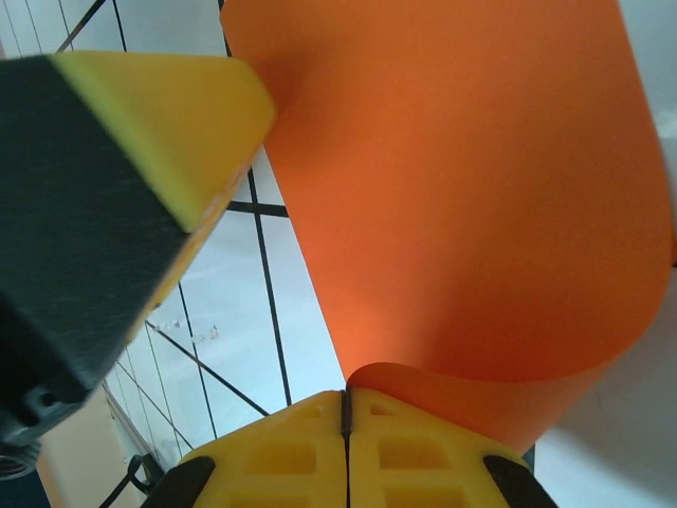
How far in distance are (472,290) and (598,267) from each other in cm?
2.6

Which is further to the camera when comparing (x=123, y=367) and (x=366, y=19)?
(x=123, y=367)

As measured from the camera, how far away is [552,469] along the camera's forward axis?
0.089 m

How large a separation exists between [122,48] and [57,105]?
0.172 metres

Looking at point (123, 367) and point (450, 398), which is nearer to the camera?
point (450, 398)

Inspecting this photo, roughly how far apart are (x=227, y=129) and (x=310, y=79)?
38 millimetres

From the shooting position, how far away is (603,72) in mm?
63

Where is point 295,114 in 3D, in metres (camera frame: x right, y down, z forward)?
(-0.012, -0.041, 0.120)

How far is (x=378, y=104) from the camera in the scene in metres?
0.097

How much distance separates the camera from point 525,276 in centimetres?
8.2

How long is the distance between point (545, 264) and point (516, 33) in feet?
0.135

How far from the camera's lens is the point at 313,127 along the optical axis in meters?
0.116

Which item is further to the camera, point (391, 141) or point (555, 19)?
point (391, 141)

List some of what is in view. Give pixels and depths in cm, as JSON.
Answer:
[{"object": "sheet", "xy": [455, 191], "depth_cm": 8.8}]

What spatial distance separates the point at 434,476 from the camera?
5.8cm

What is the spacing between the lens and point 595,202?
6.9cm

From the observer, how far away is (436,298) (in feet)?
0.327

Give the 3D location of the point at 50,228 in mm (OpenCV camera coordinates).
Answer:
(-49, -5, 70)
